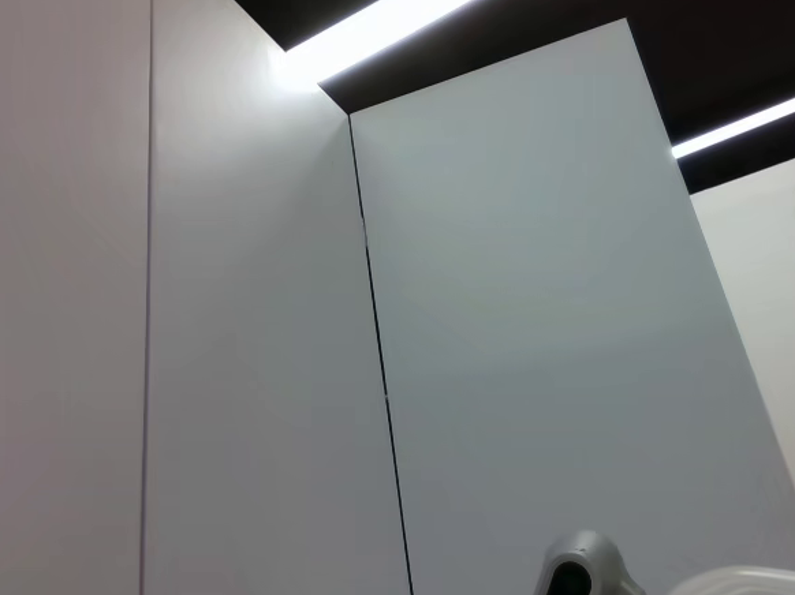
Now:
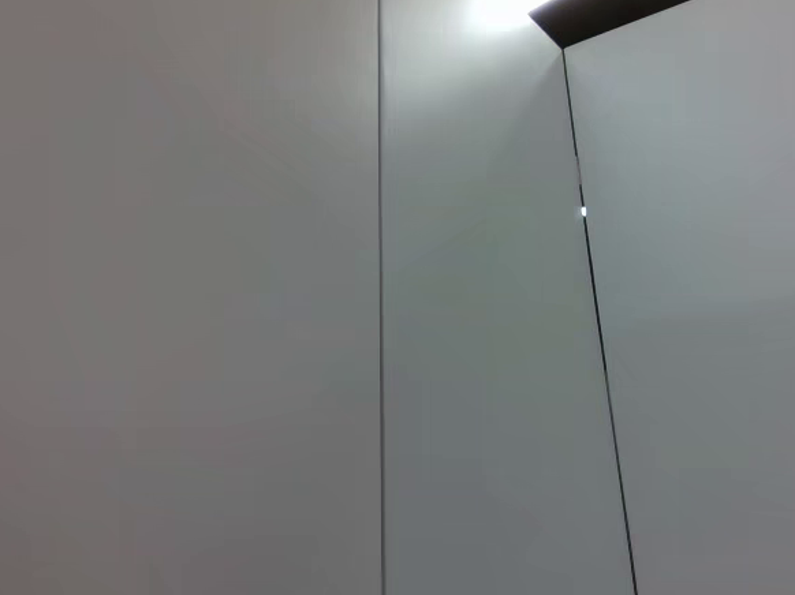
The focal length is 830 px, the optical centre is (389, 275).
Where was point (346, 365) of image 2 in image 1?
[100, 450]
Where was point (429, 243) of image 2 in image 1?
[204, 311]
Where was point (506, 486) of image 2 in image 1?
[284, 565]
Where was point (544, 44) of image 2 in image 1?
[330, 109]
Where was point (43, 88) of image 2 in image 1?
out of view
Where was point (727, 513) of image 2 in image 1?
[504, 571]
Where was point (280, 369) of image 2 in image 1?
[17, 461]
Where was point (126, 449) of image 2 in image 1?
out of view
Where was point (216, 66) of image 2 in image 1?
out of view
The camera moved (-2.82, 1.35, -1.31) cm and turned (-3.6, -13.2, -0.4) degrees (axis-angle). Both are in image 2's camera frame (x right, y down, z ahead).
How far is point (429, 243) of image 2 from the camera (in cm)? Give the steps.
In image 1: (204, 311)
Lens distortion: small
Without the rotation = (204, 311) rotated by (3.6, 13.2, 0.4) degrees = (398, 258)
Disparity in x = 398 - 429 = -31 px
Pixels from centre = 398 - 389 = 9 px
Depth = (focal length * move right - pixels from centre * move ahead) / disparity = (830 * (-2.82) - 9 * (-1.31)) / (-31) = (-2340.6 - (-11.79)) / (-31) = -2328.81 / (-31) = 75.1 cm
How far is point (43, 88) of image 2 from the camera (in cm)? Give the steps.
In image 1: out of view, so can't triangulate
Depth ~ 45.0 cm
